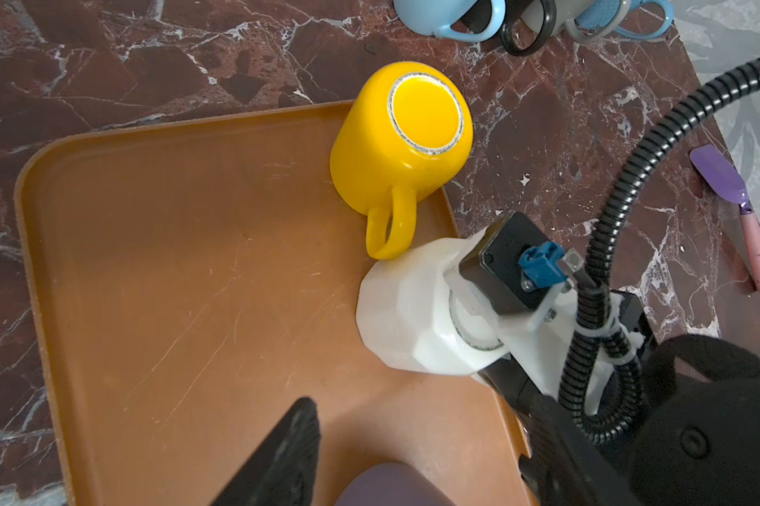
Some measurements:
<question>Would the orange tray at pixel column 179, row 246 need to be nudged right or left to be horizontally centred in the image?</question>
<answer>right</answer>
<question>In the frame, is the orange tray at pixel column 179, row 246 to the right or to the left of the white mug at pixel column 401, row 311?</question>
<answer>left</answer>
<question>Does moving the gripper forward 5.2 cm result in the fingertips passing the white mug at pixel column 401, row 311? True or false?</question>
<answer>false</answer>
